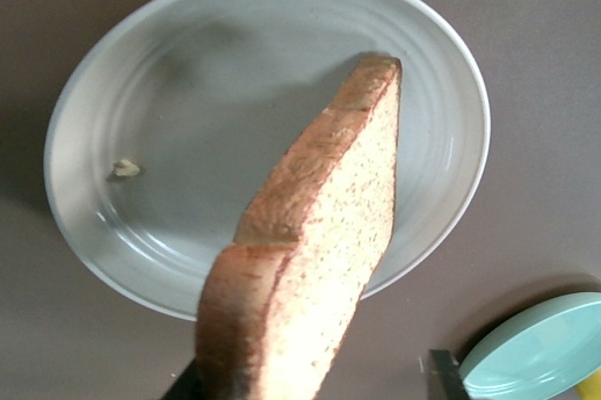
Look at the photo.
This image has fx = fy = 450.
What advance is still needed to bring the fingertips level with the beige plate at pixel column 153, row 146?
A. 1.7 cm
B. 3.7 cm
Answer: B
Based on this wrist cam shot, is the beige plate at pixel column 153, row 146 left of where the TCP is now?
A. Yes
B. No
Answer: A
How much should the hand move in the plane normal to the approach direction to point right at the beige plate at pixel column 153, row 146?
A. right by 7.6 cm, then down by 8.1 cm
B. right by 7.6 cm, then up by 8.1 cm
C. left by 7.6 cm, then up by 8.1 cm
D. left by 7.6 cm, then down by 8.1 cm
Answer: C
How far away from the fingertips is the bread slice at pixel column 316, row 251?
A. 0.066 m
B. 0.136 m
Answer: A
